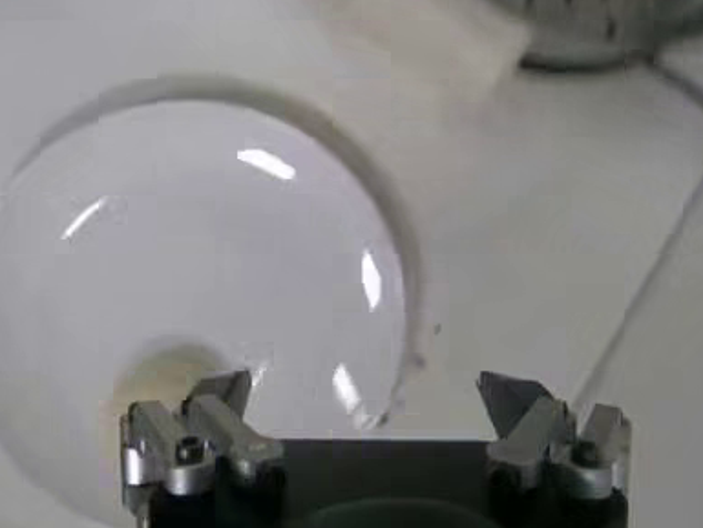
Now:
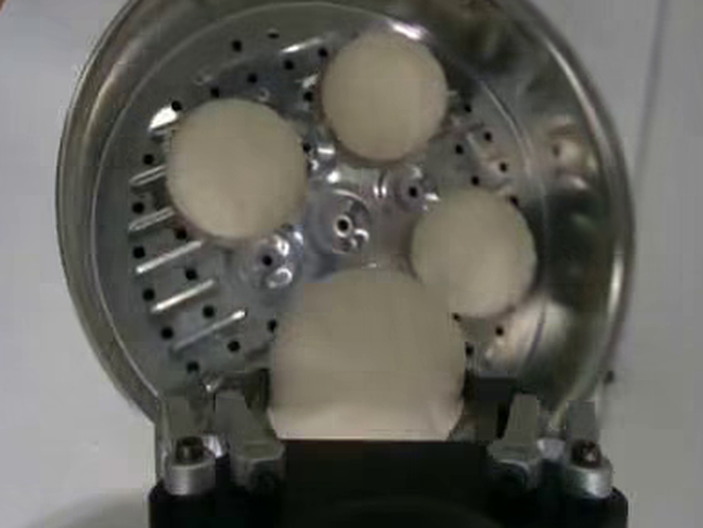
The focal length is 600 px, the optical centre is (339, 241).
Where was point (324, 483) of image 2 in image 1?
on the gripper
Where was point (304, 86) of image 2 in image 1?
out of view
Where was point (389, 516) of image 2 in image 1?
on the gripper
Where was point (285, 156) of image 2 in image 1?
out of view
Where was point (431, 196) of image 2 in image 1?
out of view
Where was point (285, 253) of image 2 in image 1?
out of view
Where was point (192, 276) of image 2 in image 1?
out of view
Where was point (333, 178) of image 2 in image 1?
out of view
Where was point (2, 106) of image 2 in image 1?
out of view
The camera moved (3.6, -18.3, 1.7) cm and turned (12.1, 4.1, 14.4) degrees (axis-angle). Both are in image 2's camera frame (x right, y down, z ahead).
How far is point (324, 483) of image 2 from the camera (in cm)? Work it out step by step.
Match in image 1: it moves with the camera, so can't triangulate
Depth ≈ 14.8 cm
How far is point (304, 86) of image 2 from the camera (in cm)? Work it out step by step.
Match in image 1: out of view, so can't triangulate
Depth ≈ 36.5 cm
